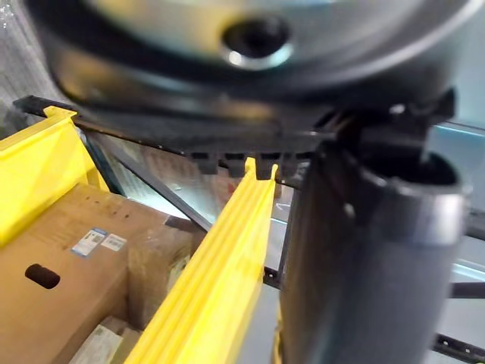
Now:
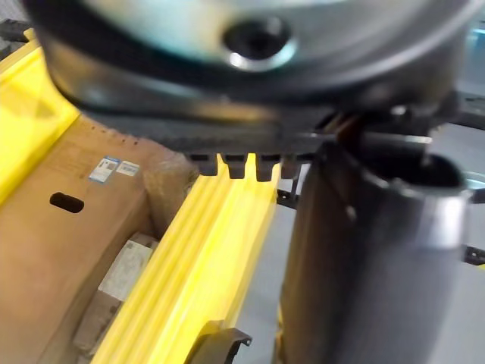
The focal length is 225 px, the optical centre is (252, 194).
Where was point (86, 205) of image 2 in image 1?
[61, 280]
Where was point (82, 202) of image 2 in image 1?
[58, 277]
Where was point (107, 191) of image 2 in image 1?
[88, 266]
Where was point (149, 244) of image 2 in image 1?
[121, 331]
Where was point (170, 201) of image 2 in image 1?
[151, 282]
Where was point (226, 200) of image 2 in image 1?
[211, 298]
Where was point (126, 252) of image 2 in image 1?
[94, 339]
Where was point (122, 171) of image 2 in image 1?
[107, 245]
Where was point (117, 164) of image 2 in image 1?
[104, 237]
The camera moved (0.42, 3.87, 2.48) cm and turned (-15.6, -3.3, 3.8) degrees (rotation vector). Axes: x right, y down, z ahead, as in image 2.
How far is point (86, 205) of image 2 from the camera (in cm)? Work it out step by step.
Match in image 1: (61, 280)
Lens distortion: small
Corrected for the turn = (61, 280) rotated by (15.6, 3.3, -3.8) degrees = (97, 223)
Disparity in y = 223 − 205 = 18 px
Pixels from centre = 223 − 194 = 29 px
Depth = (focal length × move down − pixels from centre × move ahead) / disparity = (225 × 3.87 − 29 × 2.48) / 18 = (870.75 − 71.92) / 18 = 798.83 / 18 = 44.4 cm
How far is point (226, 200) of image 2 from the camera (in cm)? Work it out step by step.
Match in image 1: (211, 298)
Lens distortion: small
Corrected for the turn = (211, 298) rotated by (15.6, 3.3, -3.8) degrees = (232, 232)
Disparity in y = 232 − 200 = 32 px
Pixels from centre = 232 − 194 = 38 px
Depth = (focal length × move down − pixels from centre × move ahead) / disparity = (225 × 3.87 − 38 × 2.48) / 32 = (870.75 − 94.24) / 32 = 776.51 / 32 = 24.3 cm
